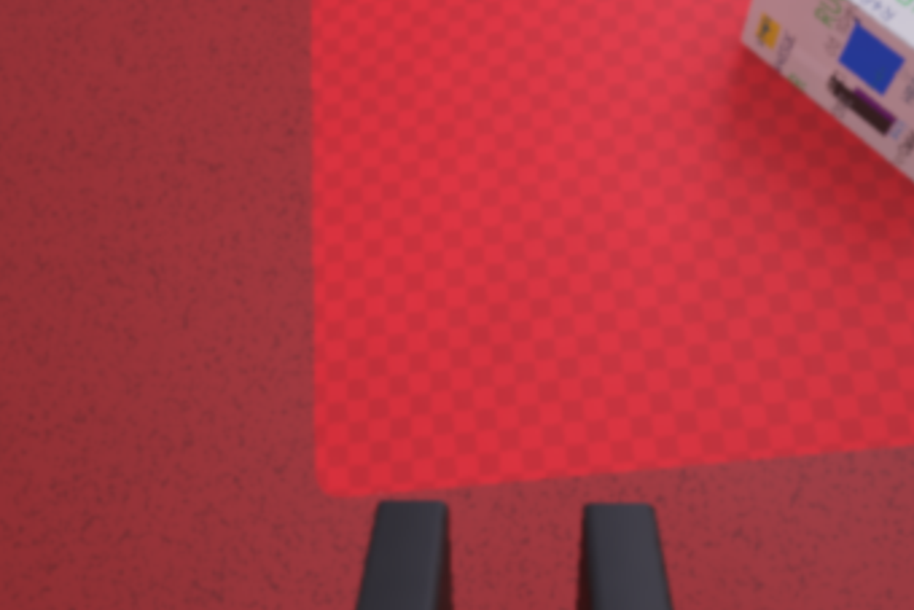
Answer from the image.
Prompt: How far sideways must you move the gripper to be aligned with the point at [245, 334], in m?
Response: It's 0.141 m to the left.

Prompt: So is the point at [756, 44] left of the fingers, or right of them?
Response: Hmm, right.

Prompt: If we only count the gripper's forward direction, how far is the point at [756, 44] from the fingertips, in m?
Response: 0.356 m.

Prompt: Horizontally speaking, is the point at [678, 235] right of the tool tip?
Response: Yes.

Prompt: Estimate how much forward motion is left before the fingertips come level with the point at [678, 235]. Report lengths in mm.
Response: Estimated 288 mm.

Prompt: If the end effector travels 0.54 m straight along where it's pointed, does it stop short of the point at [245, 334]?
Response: No.

